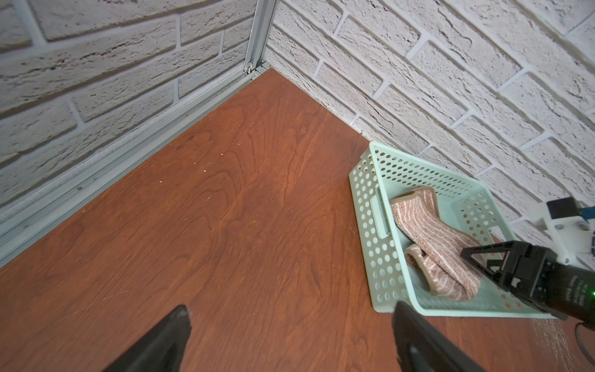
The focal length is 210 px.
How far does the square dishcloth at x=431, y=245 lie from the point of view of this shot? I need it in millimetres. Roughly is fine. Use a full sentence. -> The range from the camera to the square dishcloth at x=431, y=245 is 363 millimetres.
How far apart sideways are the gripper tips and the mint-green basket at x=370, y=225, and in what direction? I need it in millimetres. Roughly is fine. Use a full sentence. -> The left/right gap between the gripper fingers and the mint-green basket at x=370, y=225 measures 123 millimetres right.
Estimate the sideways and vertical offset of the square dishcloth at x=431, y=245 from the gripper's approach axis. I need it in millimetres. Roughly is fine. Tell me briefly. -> Move 241 millimetres right and 157 millimetres down.
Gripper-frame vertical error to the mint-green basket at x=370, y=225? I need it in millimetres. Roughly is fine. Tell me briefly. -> Move 110 millimetres down.
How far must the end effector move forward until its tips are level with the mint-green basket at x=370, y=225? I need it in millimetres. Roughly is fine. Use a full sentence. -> Along where the gripper points, the separation between its tips and the mint-green basket at x=370, y=225 is 210 millimetres.
